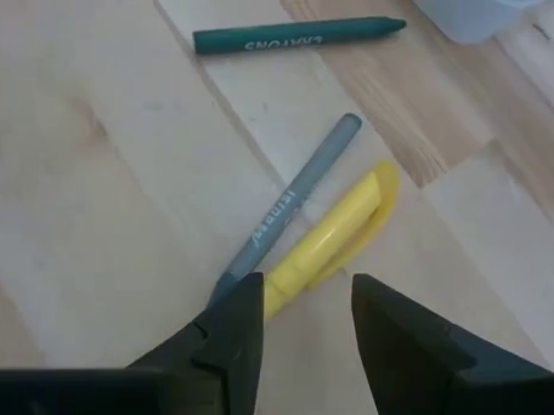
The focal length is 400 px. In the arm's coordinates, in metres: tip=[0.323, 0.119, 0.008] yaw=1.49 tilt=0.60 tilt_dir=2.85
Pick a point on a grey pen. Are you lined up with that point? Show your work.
Grey pen: pixel (265, 236)
Where the gripper would land if lowered straight down: (295, 291)
Gap right in the image ≈ -0.009 m
Gap up in the image ≈ 0.019 m
Image right, in the arm's axes = (cos(yaw), sin(yaw)) = (cos(1.49), sin(1.49)) = (0.081, 0.997)
Image up, in the arm's axes = (-sin(yaw), cos(yaw)) = (-0.997, 0.081)
Move = gap right × image right + gap up × image up = -0.009 × (0.081, 0.997) + 0.019 × (-0.997, 0.081) = (-0.020, -0.007) m
Goal = tip + move = (0.323, 0.119) + (-0.020, -0.007) = (0.303, 0.112) m
Length of the move = √((-0.020)² + (-0.007)²) = 0.021 m
Lined up (within 0.02 m)? 0.021 ≥ 0.02, so no
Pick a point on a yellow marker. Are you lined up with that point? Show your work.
Yellow marker: pixel (322, 254)
Where the gripper would land if lowered straight down: (295, 291)
Gap right in the image ≈ 0.010 m
Gap up in the image ≈ 0.013 m
Image right, in the arm's axes = (cos(yaw), sin(yaw)) = (cos(1.49), sin(1.49)) = (0.081, 0.997)
Image up, in the arm's axes = (-sin(yaw), cos(yaw)) = (-0.997, 0.081)
Move = gap right × image right + gap up × image up = 0.010 × (0.081, 0.997) + 0.013 × (-0.997, 0.081) = (-0.012, 0.011) m
Goal = tip + move = (0.323, 0.119) + (-0.012, 0.011) = (0.311, 0.130) m
Length of the move = √((-0.012)² + 0.011²) = 0.016 m
Lined up (within 0.02 m)? 0.016 < 0.02, so yes
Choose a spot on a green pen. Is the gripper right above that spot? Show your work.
Green pen: pixel (371, 28)
Where the gripper would land if lowered straight down: (295, 291)
Gap right in the image ≈ 0.034 m
Gap up in the image ≈ 0.107 m
Image right, in the arm's axes = (cos(yaw), sin(yaw)) = (cos(1.49), sin(1.49)) = (0.081, 0.997)
Image up, in the arm's axes = (-sin(yaw), cos(yaw)) = (-0.997, 0.081)
Move = gap right × image right + gap up × image up = 0.034 × (0.081, 0.997) + 0.107 × (-0.997, 0.081) = (-0.104, 0.043) m
Goal = tip + move = (0.323, 0.119) + (-0.104, 0.043) = (0.219, 0.162) m
Length of the move = √((-0.104)² + 0.043²) = 0.113 m
Lined up (within 0.02 m)? 0.113 ≥ 0.02, so no
